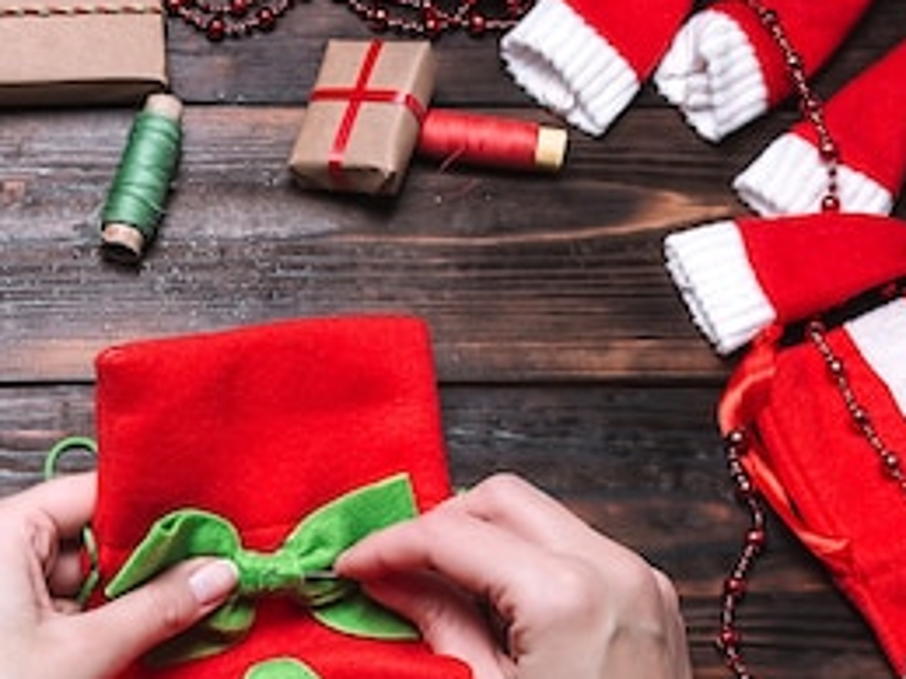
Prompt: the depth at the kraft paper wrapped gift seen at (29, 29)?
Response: 1.075 metres

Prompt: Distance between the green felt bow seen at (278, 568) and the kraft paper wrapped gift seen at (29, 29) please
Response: 0.245 metres

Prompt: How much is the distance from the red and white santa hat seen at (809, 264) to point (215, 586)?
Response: 0.266 metres

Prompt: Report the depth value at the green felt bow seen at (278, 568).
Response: 0.993 metres

